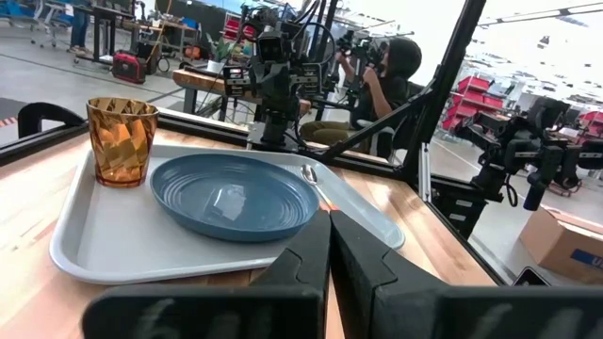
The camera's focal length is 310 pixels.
In the camera view, which way is the plate at (237,199) from the cup at (122,118): left or right? Answer: Right.
From the plate at (237,199), is the cup at (122,118) down or up in the frame? Answer: Up.
